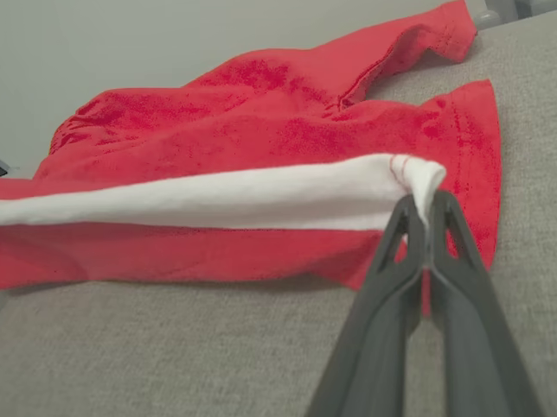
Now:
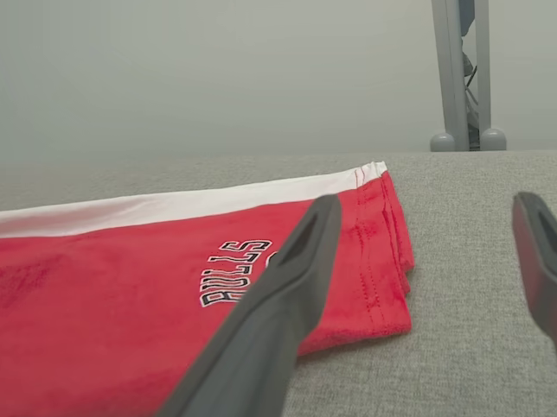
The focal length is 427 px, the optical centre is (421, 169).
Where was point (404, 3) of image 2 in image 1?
out of view
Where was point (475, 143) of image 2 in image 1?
[525, 14]
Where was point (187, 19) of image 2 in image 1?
out of view
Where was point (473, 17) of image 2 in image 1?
out of view
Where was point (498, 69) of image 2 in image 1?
out of view
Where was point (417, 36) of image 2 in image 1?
out of view
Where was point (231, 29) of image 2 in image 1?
out of view
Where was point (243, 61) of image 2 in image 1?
out of view
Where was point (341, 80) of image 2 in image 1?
out of view
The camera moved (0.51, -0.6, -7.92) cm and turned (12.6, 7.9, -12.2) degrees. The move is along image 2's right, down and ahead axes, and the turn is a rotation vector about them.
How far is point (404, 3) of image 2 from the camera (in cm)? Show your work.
Same point in image 1: out of view, so can't triangulate
Estimated depth: about 56.1 cm
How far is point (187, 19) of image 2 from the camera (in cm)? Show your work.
Same point in image 1: out of view, so can't triangulate
Estimated depth: about 60.2 cm
